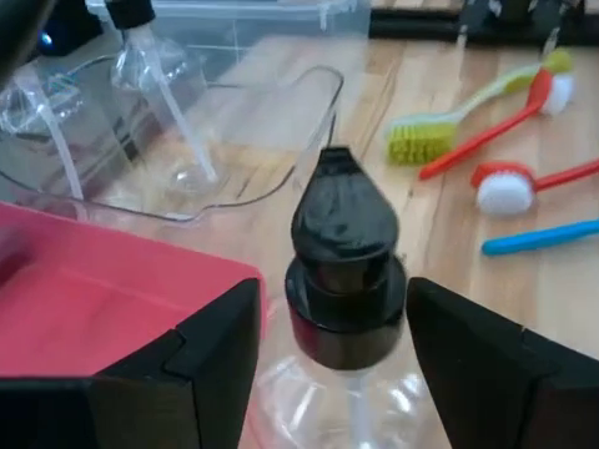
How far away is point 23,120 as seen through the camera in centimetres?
28.8

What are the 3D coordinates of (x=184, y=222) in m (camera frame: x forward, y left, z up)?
(0.358, 0.102, 0.002)

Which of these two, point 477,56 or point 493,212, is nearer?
point 493,212

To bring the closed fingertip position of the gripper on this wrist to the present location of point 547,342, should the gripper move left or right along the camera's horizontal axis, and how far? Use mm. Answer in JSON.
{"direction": "right", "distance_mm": 32}

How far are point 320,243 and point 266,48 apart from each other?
299 millimetres

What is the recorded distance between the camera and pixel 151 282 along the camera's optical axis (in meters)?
0.300

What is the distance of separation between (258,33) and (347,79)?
0.420 feet

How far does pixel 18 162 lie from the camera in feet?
1.007

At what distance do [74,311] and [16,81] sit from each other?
169 millimetres

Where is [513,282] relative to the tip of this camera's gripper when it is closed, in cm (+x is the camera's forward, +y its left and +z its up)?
(17.4, -14.1, -2.1)

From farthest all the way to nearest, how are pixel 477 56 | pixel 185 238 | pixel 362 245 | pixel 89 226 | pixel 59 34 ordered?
pixel 59 34 → pixel 477 56 → pixel 185 238 → pixel 89 226 → pixel 362 245

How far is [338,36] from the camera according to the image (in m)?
0.351

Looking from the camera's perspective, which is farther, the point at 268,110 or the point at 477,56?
the point at 477,56

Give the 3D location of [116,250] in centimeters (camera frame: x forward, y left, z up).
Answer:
(28.8, 13.1, -1.8)

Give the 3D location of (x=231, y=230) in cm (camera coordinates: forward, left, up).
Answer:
(34.9, 5.9, -0.5)

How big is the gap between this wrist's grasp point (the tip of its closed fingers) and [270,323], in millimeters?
182

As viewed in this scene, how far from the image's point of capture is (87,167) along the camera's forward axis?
336mm

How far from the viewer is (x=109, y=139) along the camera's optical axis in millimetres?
337

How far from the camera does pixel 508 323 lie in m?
0.077

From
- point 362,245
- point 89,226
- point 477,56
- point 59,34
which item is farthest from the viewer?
point 59,34

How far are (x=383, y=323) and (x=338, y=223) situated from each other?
28 mm

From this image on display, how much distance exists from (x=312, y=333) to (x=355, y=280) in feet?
0.066

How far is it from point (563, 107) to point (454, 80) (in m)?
0.121

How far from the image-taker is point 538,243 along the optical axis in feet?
0.953

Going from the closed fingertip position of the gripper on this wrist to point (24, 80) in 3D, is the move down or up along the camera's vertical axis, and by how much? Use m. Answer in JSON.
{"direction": "up", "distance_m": 0.119}

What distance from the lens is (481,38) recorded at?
0.527 m

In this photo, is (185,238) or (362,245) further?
(185,238)
